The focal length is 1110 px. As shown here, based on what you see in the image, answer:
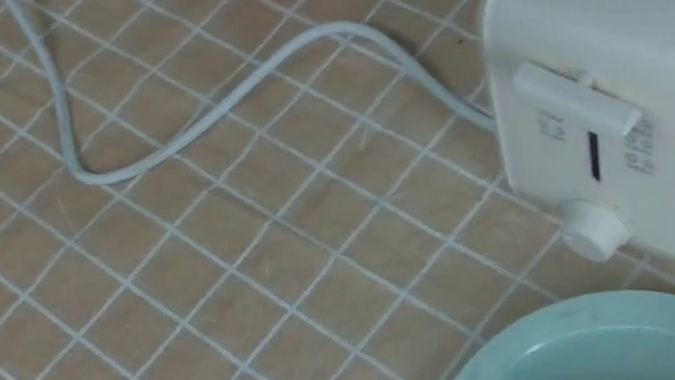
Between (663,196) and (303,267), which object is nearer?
(663,196)

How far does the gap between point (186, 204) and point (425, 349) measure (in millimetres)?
185

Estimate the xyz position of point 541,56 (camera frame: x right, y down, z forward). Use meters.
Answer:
(0.084, -0.055, 0.462)

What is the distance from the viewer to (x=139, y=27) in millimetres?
774

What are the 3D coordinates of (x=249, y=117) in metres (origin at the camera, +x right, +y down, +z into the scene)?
(-0.054, -0.044, 0.699)

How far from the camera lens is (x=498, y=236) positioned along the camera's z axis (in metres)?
0.598

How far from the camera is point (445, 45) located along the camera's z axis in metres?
0.685

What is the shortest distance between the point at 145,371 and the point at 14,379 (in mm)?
81

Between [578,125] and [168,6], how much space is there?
37.5 centimetres

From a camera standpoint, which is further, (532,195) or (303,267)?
(303,267)

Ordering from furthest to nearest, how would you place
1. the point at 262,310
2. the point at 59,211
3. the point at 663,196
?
the point at 59,211, the point at 262,310, the point at 663,196

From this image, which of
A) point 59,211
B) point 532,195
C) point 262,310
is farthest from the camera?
point 59,211

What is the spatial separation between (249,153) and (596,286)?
23.2 cm

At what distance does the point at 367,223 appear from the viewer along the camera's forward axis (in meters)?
0.627

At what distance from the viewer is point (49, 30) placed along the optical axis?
2.620ft

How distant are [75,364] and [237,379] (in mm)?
99

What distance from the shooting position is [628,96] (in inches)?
17.55

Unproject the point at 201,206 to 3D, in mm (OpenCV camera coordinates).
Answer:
(-80, 10, 670)

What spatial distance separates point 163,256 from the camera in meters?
0.658

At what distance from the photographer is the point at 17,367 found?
64.5 centimetres

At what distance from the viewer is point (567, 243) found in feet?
1.770

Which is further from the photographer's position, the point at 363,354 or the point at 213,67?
the point at 213,67

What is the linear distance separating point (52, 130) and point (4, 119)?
0.040 m
